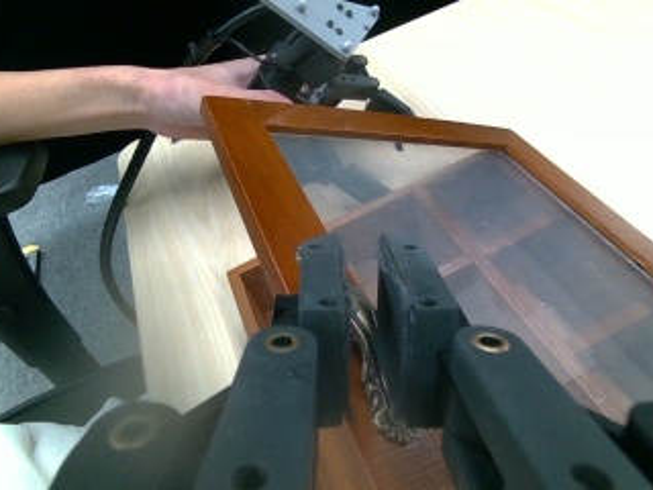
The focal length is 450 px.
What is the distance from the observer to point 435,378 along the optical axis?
8.1 centimetres

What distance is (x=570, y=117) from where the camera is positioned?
0.36m

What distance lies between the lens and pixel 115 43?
3.131 ft

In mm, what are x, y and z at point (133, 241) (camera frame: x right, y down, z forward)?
(-169, -3, 385)

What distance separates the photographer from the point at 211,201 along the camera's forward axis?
39.6cm

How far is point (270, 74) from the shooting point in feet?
1.01

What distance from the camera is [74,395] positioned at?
0.46 metres

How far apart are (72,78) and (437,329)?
0.35 meters

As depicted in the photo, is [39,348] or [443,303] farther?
[39,348]

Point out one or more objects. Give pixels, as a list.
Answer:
- small metal handle (366, 356)

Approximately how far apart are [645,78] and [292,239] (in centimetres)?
36.7

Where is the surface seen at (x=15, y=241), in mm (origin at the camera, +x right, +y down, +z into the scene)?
(-275, -3, 385)

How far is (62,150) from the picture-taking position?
128.7 cm

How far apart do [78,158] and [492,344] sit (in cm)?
150.9

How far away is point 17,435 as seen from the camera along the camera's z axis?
13.50 inches

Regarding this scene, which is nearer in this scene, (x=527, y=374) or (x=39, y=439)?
(x=527, y=374)

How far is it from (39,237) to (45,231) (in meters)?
0.03

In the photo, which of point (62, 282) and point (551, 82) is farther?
point (62, 282)
